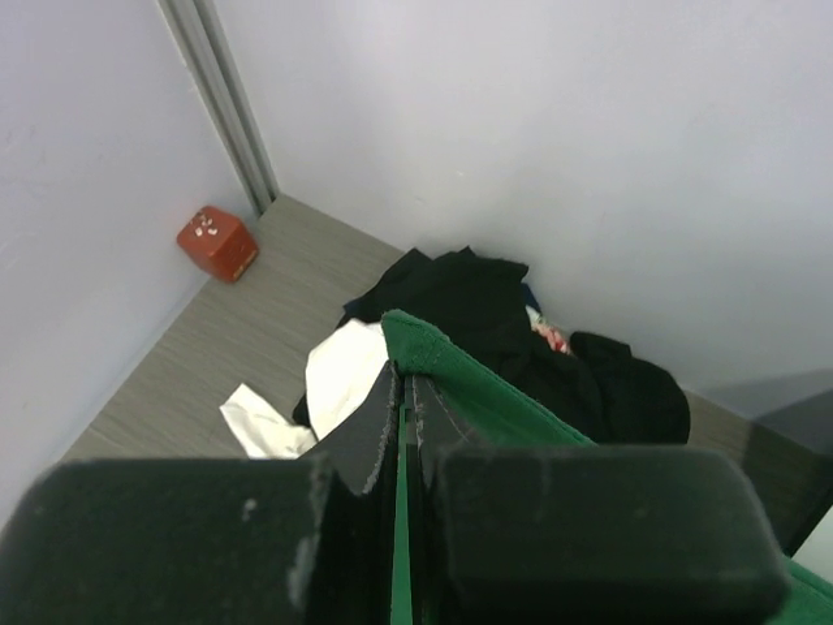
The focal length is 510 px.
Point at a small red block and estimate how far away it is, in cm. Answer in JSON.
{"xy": [215, 237], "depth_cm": 54.1}
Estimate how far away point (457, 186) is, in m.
0.454
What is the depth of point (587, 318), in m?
0.525
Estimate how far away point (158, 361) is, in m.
0.545
